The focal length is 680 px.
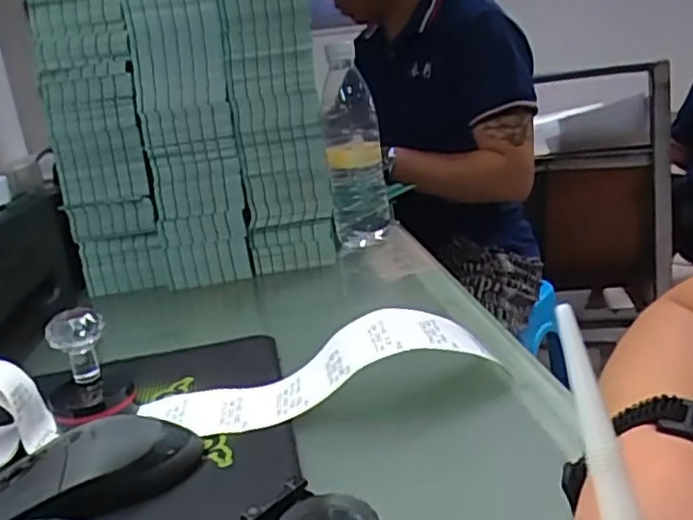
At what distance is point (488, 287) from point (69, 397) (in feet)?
2.596

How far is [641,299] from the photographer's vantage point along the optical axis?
1.771 m

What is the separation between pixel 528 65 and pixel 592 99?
23.6cm

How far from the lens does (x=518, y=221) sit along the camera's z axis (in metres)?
1.208

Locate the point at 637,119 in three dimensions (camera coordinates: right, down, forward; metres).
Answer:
(0.693, -0.333, 1.599)

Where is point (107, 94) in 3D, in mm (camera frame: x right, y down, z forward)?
(-244, -169, 693)

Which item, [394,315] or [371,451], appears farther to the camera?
[394,315]

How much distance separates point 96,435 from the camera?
0.368 m

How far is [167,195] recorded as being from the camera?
691 mm

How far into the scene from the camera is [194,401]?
1.497ft

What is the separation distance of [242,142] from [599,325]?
1313 mm

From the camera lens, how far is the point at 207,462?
39.2 centimetres

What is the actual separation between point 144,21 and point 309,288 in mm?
318

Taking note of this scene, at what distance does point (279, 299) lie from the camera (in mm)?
726

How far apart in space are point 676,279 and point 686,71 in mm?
552

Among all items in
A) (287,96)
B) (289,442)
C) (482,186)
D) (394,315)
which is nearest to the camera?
(289,442)

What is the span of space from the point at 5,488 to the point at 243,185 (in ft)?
1.346

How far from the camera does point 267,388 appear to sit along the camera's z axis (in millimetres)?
465

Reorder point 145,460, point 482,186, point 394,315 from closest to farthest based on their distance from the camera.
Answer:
point 145,460, point 394,315, point 482,186

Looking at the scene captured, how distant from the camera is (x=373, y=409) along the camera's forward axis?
0.430m

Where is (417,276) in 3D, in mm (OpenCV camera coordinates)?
(69, 16, 656)

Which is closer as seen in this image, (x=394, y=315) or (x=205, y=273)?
(x=394, y=315)
